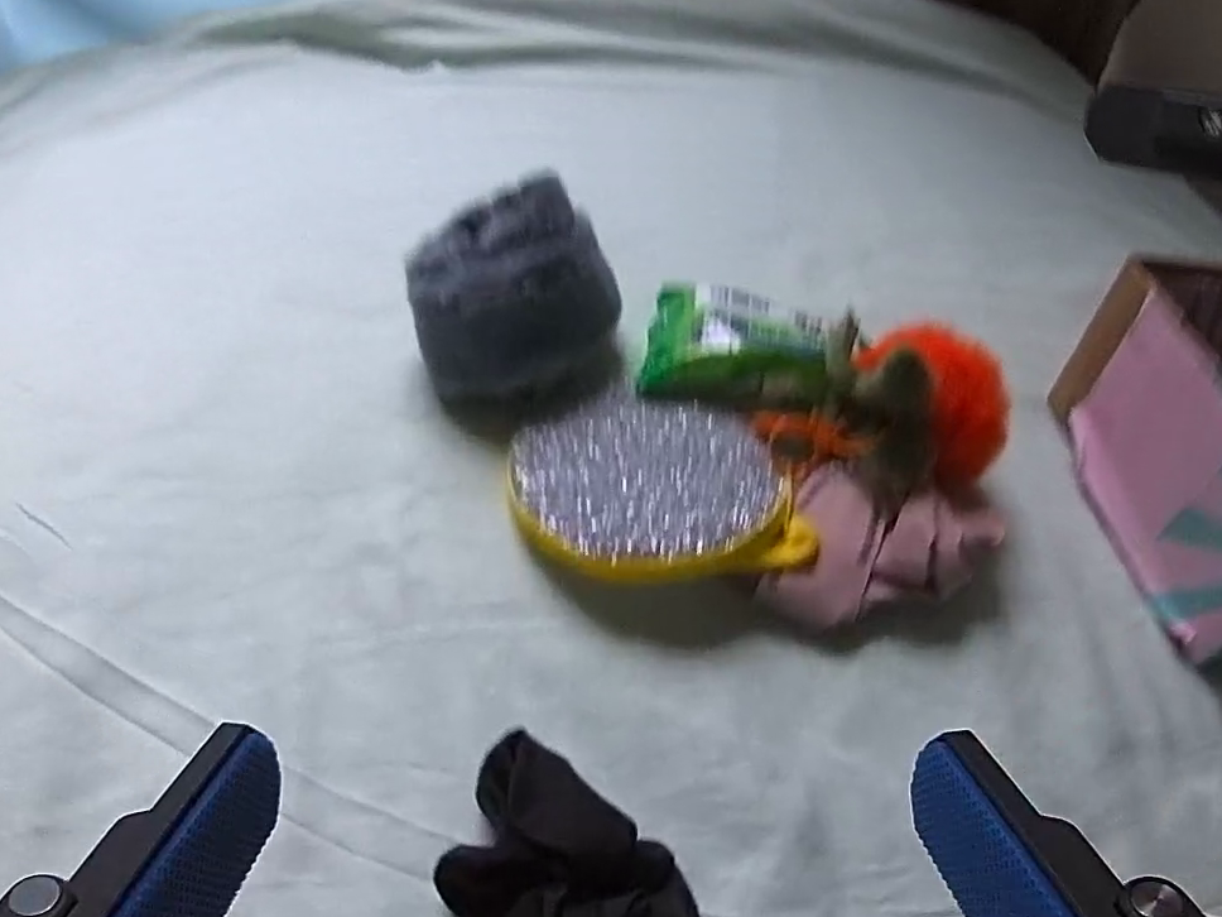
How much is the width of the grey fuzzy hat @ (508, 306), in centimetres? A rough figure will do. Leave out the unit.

8

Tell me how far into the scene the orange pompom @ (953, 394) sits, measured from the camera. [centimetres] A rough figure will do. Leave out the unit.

27

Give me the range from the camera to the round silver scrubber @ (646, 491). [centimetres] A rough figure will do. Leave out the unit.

28

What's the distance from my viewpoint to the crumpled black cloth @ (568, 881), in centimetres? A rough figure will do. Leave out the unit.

20

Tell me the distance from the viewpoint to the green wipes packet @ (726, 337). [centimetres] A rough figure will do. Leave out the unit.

30

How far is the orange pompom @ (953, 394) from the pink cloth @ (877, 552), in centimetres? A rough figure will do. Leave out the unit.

7

